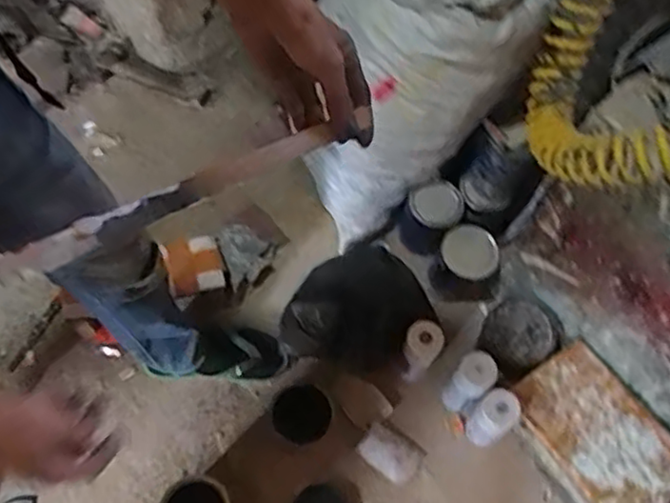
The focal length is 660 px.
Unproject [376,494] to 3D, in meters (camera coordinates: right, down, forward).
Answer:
(0.074, 0.434, 1.174)

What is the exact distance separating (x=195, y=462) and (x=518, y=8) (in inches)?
36.52

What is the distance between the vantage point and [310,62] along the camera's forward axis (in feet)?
1.582

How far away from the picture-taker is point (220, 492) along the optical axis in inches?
40.72

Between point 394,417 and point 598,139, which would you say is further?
point 394,417

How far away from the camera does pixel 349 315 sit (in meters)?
1.087

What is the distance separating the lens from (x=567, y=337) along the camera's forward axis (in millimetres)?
1223

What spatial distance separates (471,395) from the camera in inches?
44.70

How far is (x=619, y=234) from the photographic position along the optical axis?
97.6cm

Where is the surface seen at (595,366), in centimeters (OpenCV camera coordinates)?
(45.6, 20.1, 115.4)

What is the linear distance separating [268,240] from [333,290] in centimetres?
31.2

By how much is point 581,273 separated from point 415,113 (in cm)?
38.7

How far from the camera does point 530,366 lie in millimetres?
1175

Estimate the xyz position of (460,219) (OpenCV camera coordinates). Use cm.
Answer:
(25.2, -6.4, 132.6)

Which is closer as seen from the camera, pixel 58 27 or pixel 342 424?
pixel 342 424

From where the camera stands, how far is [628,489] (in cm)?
105.1

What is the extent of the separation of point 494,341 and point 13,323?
905 millimetres

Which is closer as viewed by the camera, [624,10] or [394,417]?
[624,10]

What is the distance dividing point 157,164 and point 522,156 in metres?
0.793

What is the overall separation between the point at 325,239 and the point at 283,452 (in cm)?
46.6

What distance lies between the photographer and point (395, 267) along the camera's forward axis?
1.340 m

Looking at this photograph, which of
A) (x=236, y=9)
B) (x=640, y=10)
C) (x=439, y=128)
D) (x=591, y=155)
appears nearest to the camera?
(x=236, y=9)

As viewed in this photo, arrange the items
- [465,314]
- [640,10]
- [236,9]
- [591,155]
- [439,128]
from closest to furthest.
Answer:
1. [236,9]
2. [591,155]
3. [640,10]
4. [439,128]
5. [465,314]
